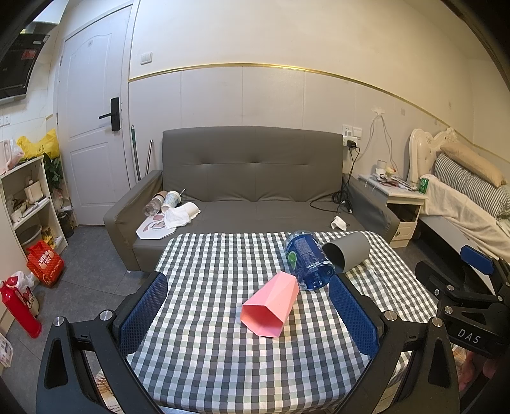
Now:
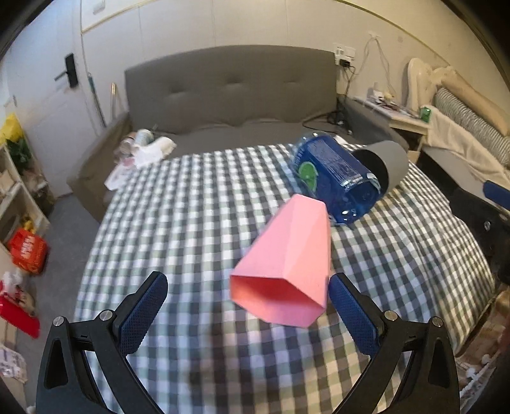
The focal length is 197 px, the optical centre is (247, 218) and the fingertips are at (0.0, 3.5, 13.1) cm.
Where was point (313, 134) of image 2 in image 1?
[302, 231]
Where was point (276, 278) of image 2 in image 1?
[262, 306]
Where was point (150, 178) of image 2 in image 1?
[190, 245]
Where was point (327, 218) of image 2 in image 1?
[297, 285]
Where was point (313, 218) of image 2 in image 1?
[286, 284]
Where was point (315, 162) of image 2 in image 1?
[296, 252]
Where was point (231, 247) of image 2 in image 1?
[242, 297]
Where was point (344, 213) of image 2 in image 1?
[313, 283]
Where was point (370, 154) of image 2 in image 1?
[334, 247]
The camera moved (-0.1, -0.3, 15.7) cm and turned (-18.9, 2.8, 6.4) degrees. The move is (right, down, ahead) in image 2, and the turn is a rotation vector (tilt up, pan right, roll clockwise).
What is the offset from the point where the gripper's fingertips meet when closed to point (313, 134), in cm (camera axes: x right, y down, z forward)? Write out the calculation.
Same point in image 1: (302, 231)
Lens distortion: too large to triangulate
Depth ~ 21.6 cm
Right of the camera ~ 8.1 cm
Down from the camera ~ -10.3 cm
From the fingertips = (right, down, depth) - fingertips = (8.1, -10.3, 21.6) - (0.0, 3.5, 13.1) = (8.1, -13.8, 8.5) cm
Is that point where the fingertips would close? no
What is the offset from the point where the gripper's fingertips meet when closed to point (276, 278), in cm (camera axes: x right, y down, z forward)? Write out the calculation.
Same point in image 1: (262, 306)
Lens distortion: too large to triangulate
Depth ~ 9.9 cm
Right of the camera ~ 1.5 cm
Down from the camera ~ 3.2 cm
From the fingertips = (right, down, depth) - fingertips = (1.5, 3.2, 9.9) - (0.0, 3.5, 13.1) = (1.5, -0.3, -3.2) cm
Is that point where the fingertips would close? maybe
